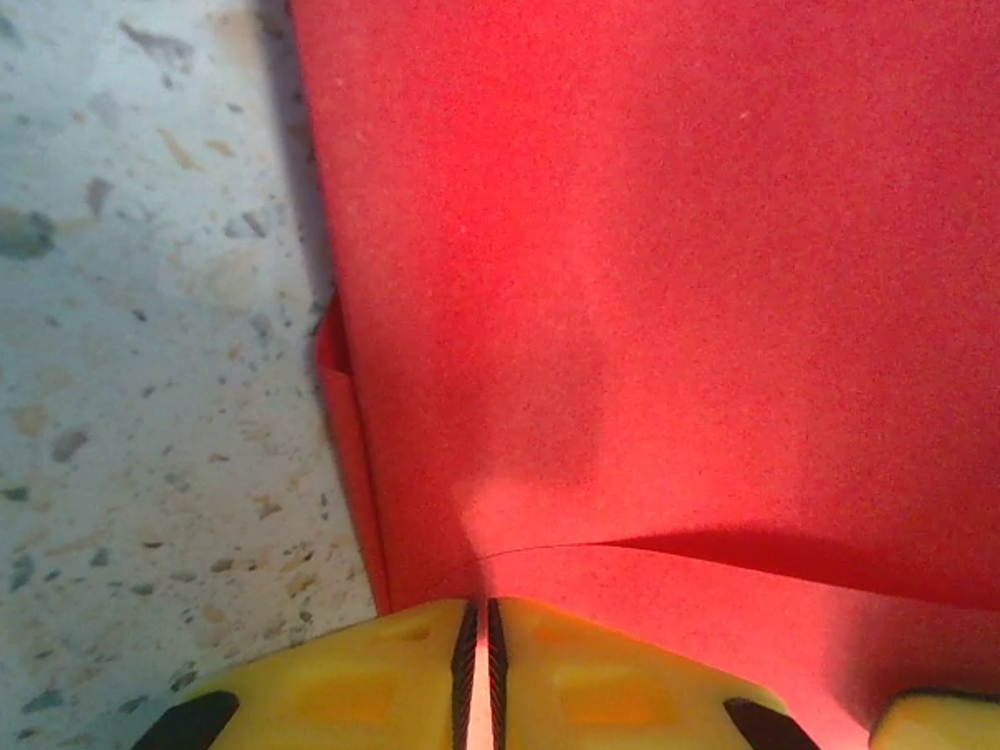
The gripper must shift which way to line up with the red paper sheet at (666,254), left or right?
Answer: right
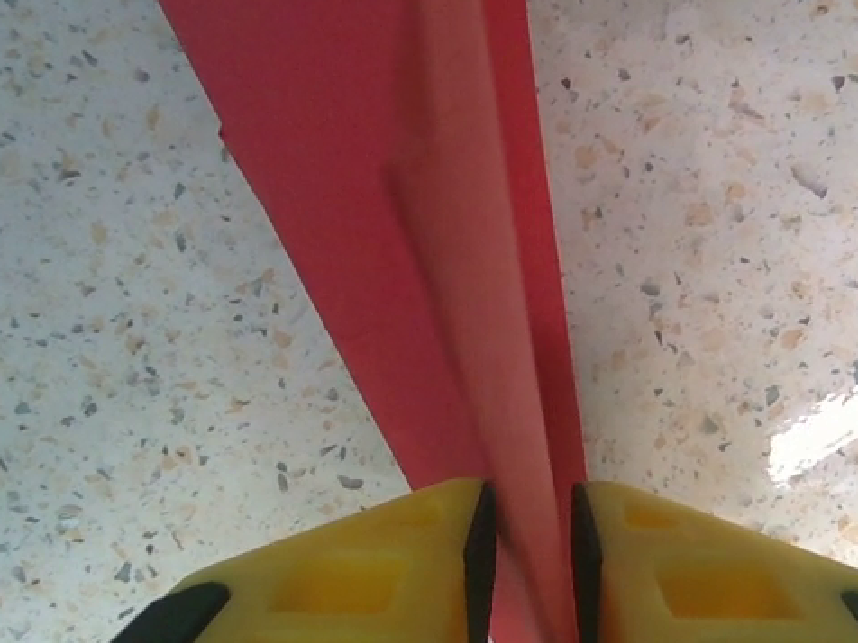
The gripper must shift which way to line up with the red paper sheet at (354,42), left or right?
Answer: left
